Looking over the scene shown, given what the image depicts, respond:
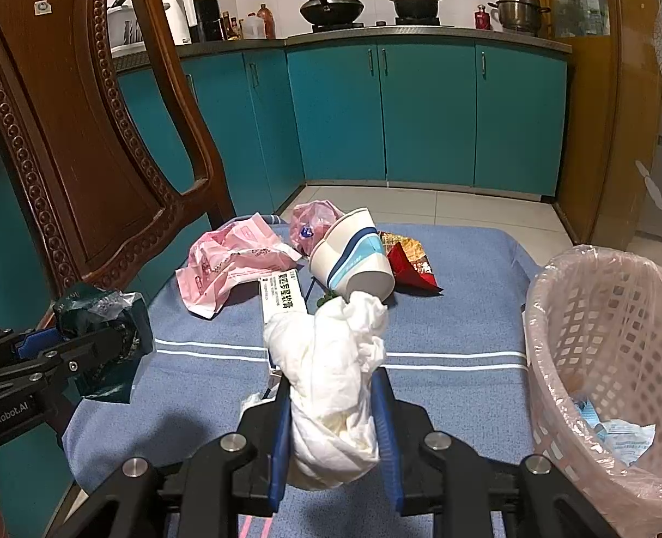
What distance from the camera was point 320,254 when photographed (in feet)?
1.166

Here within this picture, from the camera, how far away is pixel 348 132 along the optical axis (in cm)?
147.9

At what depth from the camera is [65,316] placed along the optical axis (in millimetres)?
145

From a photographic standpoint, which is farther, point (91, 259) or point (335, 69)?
point (335, 69)

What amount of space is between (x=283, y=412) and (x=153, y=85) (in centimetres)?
89.9

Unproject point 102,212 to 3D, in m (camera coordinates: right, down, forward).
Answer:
(-0.241, -0.064, 0.292)

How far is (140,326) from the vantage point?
170mm

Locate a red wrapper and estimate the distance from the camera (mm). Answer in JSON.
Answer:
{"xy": [413, 265], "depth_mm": 338}

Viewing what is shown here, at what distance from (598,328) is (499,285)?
0.495 ft

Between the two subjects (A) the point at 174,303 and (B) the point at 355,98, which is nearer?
(A) the point at 174,303

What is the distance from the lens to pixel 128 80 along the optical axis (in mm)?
602

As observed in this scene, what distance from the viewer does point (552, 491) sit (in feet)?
0.160

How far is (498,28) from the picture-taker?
129.0cm

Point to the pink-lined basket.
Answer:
(641, 364)

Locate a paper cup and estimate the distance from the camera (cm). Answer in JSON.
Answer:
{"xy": [352, 261], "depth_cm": 31.7}

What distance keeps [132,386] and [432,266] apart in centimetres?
31.0

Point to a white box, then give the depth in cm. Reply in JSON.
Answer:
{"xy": [281, 294], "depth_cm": 32.3}

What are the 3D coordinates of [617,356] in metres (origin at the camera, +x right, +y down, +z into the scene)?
(0.356, 0.100, 0.291)

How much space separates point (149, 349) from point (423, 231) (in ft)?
1.142

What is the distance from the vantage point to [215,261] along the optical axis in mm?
358

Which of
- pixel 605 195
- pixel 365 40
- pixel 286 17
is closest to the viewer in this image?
pixel 605 195
